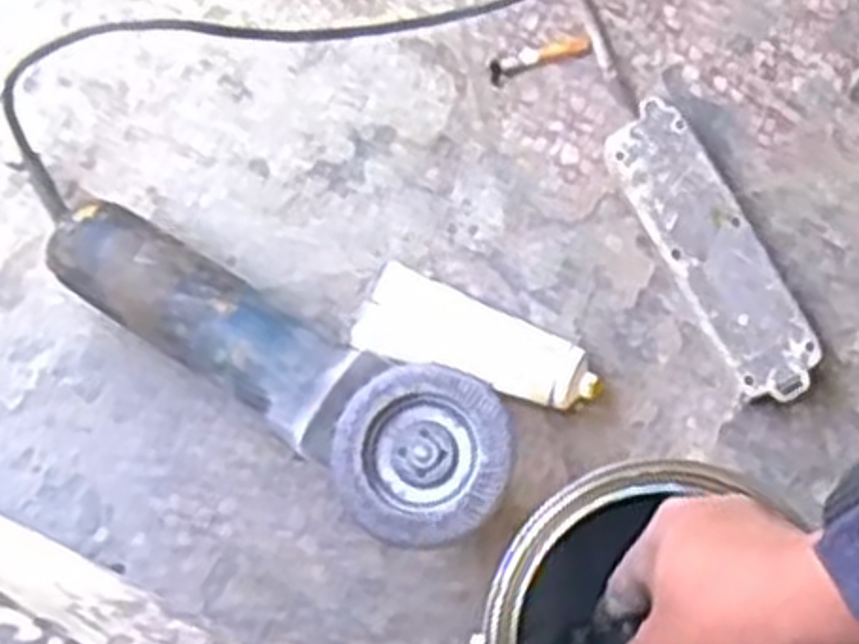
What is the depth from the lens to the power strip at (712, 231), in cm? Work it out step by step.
Edges: (632, 118), (799, 398)
Actual size parallel to the image plane: about 18.8 cm
Size in the image = sqrt((799 - 632)^2 + (398 - 118)^2) = 326 px
Focal length: about 1300 px
Depth = focal length * actual size / size in the image = 1300 * 18.8 / 326 = 75.0 cm
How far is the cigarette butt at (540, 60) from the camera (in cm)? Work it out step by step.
Edges: (488, 74), (591, 40)
Actual size parallel to the image plane: about 6.6 cm
Size in the image = sqrt((591 - 488)^2 + (74 - 40)^2) = 108 px
Depth = focal length * actual size / size in the image = 1300 * 6.6 / 108 = 79.4 cm
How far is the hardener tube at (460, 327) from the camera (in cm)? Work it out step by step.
Edges: (366, 298), (593, 400)
Actual size parallel to the image plane: about 14.2 cm
Size in the image = sqrt((593 - 366)^2 + (400 - 298)^2) = 249 px
Depth = focal length * actual size / size in the image = 1300 * 14.2 / 249 = 74.1 cm
